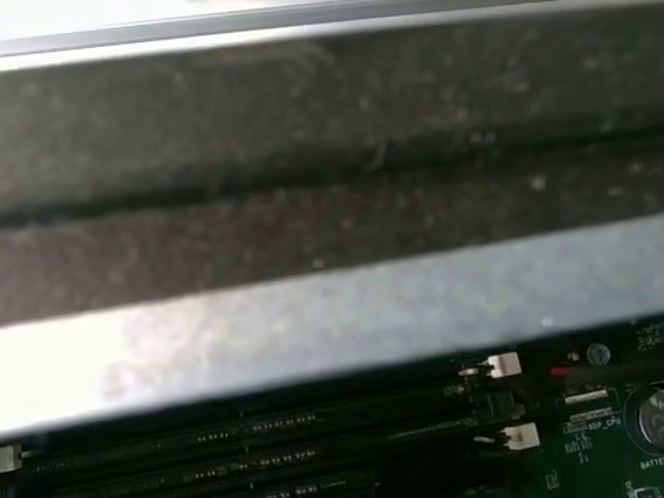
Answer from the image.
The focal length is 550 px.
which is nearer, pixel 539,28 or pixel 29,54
pixel 539,28
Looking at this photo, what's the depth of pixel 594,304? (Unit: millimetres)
30
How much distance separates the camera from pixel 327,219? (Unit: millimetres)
29
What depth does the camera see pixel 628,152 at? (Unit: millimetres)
32
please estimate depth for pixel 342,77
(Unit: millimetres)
29
